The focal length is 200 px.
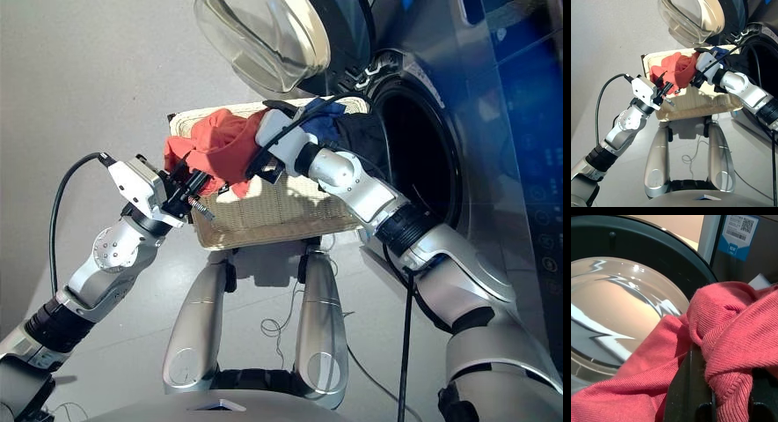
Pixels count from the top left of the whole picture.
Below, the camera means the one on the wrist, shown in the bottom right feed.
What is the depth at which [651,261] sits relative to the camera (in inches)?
12.78

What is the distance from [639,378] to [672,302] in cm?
26.4

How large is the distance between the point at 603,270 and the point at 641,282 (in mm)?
61

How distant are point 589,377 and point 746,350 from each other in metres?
0.383

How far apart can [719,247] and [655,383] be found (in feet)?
1.084

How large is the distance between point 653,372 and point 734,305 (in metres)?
0.058

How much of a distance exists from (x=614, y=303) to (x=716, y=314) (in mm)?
294

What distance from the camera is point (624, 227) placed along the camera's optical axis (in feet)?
0.981

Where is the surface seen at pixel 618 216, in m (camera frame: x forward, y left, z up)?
(0.308, 0.082, 0.152)

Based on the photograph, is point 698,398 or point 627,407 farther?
point 627,407

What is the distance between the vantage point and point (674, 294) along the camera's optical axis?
0.359m

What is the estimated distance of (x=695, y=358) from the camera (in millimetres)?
89

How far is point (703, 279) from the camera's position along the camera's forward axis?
1.129 ft

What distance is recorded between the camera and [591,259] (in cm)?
32.4

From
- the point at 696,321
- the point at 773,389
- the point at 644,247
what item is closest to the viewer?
the point at 773,389

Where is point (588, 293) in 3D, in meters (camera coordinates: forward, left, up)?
(0.349, 0.143, 0.042)

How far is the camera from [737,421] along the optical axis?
67mm

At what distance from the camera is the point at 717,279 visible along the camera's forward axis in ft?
1.215

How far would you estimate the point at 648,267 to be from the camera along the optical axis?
1.084 ft

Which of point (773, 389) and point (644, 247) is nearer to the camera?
point (773, 389)

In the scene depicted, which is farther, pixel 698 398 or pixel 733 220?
pixel 733 220

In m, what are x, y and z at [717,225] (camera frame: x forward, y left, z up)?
(0.354, -0.077, 0.168)

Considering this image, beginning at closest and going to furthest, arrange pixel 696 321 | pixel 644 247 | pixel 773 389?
pixel 773 389 < pixel 696 321 < pixel 644 247
